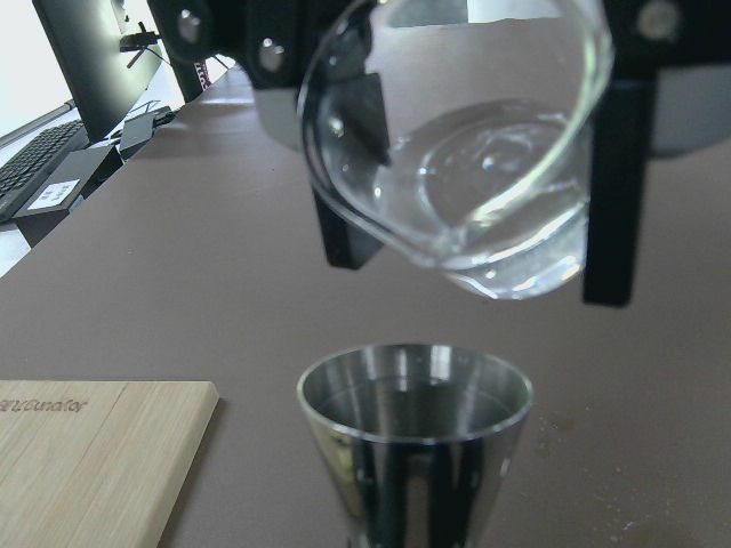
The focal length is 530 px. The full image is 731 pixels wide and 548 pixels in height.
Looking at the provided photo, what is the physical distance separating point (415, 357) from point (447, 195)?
0.041m

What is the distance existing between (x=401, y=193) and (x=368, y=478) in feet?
0.182

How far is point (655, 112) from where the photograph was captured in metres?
0.071

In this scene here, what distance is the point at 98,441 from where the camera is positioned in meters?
0.334

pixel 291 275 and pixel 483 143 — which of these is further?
pixel 291 275

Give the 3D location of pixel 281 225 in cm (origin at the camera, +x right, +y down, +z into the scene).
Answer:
(-8.8, -5.3, 54.9)

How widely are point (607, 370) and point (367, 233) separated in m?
0.280

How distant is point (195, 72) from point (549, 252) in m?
1.009

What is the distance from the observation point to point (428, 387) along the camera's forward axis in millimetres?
124

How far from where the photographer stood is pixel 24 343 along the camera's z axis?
45.3 centimetres

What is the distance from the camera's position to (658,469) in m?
0.285

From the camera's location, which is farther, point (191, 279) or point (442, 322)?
point (191, 279)

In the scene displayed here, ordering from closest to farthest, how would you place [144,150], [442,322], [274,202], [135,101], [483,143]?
[483,143]
[442,322]
[274,202]
[144,150]
[135,101]

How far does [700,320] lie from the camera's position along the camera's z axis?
1.193 ft

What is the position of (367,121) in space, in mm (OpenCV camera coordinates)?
(0, -32, 110)

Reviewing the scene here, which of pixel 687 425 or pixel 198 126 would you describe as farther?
pixel 198 126

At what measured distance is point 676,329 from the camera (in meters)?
0.361

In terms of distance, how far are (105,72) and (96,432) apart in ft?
2.130

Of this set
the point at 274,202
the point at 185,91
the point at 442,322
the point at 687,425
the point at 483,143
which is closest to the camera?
the point at 483,143

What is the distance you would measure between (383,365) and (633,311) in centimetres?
31.9

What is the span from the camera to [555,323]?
38.2 centimetres

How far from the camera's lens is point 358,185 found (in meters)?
0.110

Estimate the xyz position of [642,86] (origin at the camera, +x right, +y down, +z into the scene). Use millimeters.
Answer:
(36, -25, 70)
